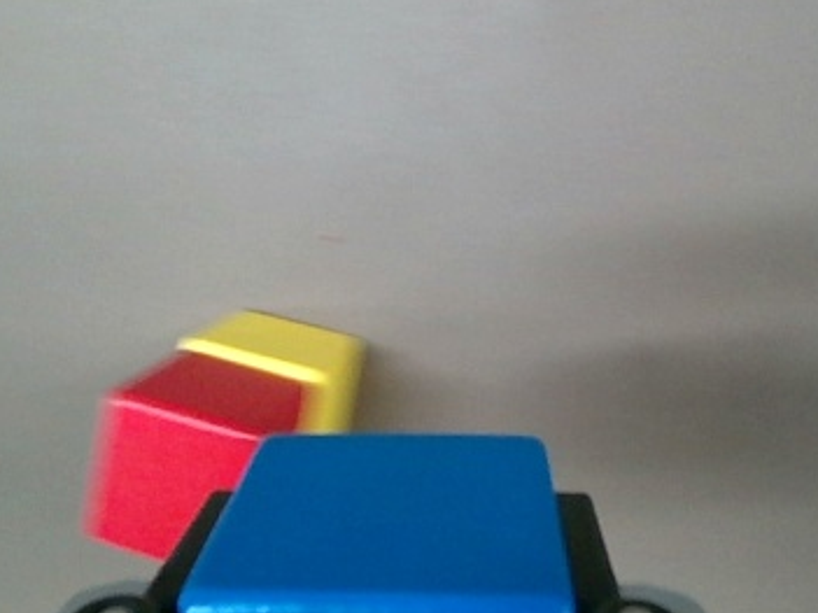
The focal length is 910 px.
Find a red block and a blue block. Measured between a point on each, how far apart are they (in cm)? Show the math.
Red block: pixel (182, 434), depth ≈ 25.8 cm
Blue block: pixel (378, 590), depth ≈ 11.4 cm
Difference in the image plane ≈ 7.1 cm
Depth difference = 25.8 - 11.4 = 14.4 cm
Straight-line distance = sqrt(difference in the image plane^2 + depth difference^2) = sqrt(7.1^2 + 14.4^2) = 16.1 cm
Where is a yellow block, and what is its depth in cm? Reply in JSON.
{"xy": [322, 357], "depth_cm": 32.4}
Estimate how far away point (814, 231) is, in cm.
32.2
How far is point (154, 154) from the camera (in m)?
0.361
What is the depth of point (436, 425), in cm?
35.4
